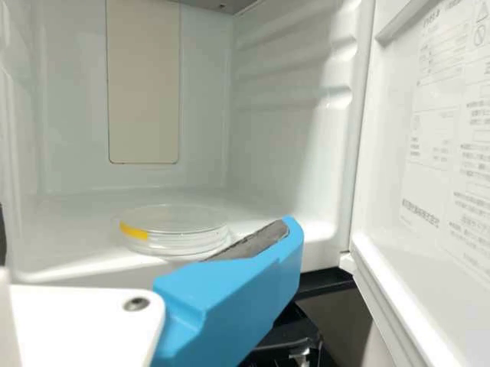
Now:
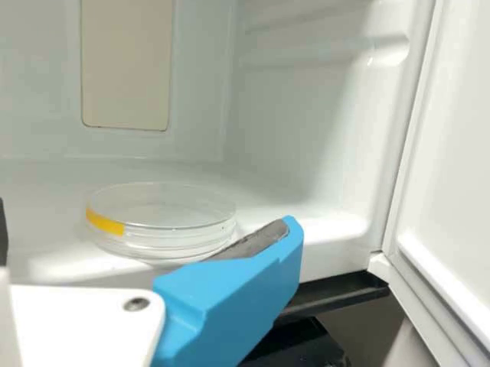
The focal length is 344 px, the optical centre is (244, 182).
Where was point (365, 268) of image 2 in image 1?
[337, 265]
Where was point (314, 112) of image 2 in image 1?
[292, 144]
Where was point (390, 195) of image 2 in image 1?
[350, 206]
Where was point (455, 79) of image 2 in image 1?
[383, 117]
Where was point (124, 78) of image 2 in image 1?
[142, 123]
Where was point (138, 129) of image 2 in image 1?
[154, 163]
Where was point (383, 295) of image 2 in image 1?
[351, 286]
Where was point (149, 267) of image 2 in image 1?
[166, 262]
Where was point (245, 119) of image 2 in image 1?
[241, 150]
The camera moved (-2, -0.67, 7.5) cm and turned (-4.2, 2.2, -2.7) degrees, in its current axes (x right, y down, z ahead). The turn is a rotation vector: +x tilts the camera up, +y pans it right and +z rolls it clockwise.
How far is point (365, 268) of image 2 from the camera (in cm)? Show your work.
Same point in image 1: (337, 265)
Lens distortion: small
Corrected for the turn = (337, 265) rotated by (4.2, -2.2, 2.7) degrees = (318, 242)
Parallax in x = 318 - 365 = -47 px
Pixels from centre = 318 - 244 = 74 px
Depth = (focal length × move right - pixels from centre × move ahead) / parallax = (344 × (-2) - 74 × 7.5) / (-47) = (-688 - 555) / (-47) = -1243 / (-47) = 26.4 cm
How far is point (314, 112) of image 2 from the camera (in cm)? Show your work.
Same point in image 1: (292, 144)
Lens distortion: small
Corrected for the turn = (292, 144) rotated by (4.2, -2.2, 2.7) degrees = (281, 120)
Parallax in x = 281 - 314 = -33 px
Pixels from centre = 281 - 244 = 37 px
Depth = (focal length × move right - pixels from centre × move ahead) / parallax = (344 × (-2) - 37 × 7.5) / (-33) = (-688 - 277.5) / (-33) = -965.5 / (-33) = 29.3 cm
